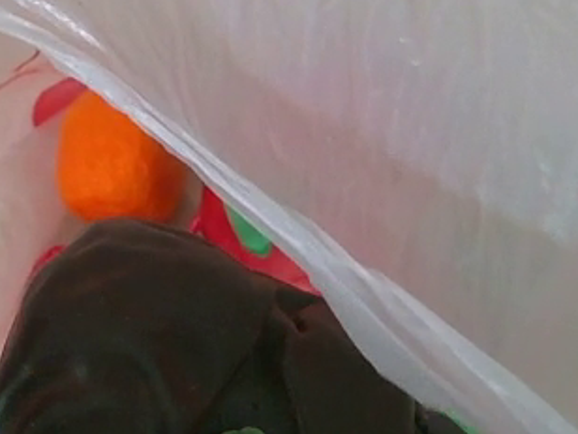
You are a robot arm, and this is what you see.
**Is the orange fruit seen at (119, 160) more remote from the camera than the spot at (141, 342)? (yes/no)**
Yes.

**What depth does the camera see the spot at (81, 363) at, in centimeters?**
7.2 centimeters.

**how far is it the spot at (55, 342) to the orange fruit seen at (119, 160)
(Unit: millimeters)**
207 millimeters.

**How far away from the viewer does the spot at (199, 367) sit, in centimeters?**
7.5 centimeters.

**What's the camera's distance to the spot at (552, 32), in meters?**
0.284 meters.

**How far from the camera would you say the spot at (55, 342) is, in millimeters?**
73 millimeters.

